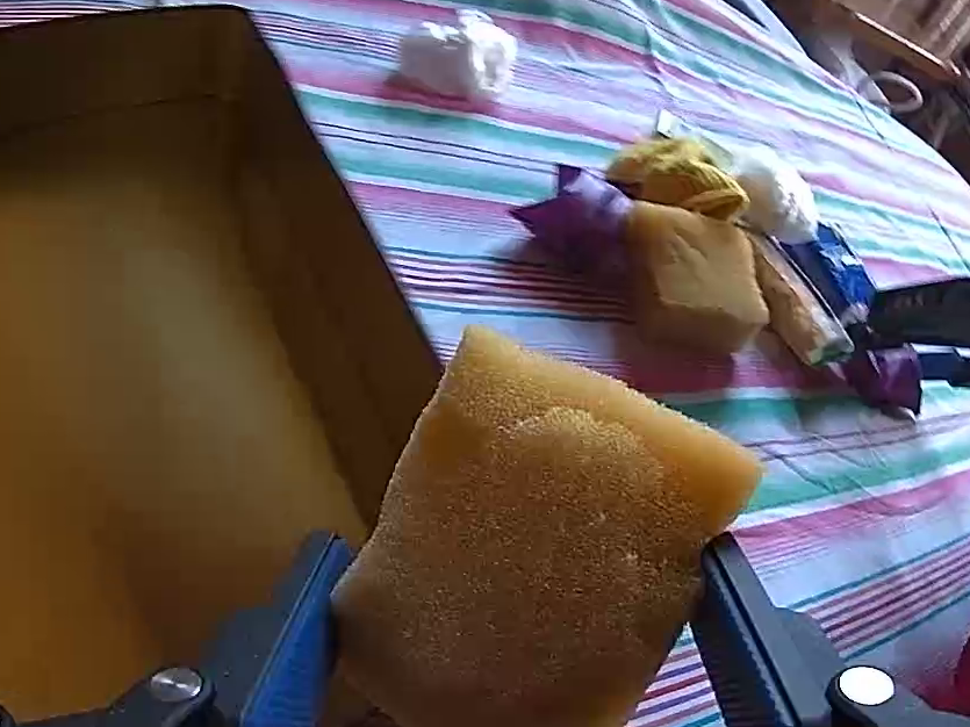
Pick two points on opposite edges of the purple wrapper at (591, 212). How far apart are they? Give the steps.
True size ~ 4.2 cm
Edge pixels: (555, 255), (614, 187)
Size in pixels = sqrt((614 - 555)**2 + (255 - 187)**2) = 90 px
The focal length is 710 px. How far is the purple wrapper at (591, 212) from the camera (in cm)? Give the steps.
Depth = focal length * true size / size in pixels = 710 * 4.2 / 90 = 33.1 cm
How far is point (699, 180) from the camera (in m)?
0.334
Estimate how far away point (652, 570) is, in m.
0.106
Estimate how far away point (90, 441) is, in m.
0.196
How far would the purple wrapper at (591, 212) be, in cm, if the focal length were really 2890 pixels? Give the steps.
Depth = focal length * true size / size in pixels = 2890 * 4.2 / 90 = 134.9 cm
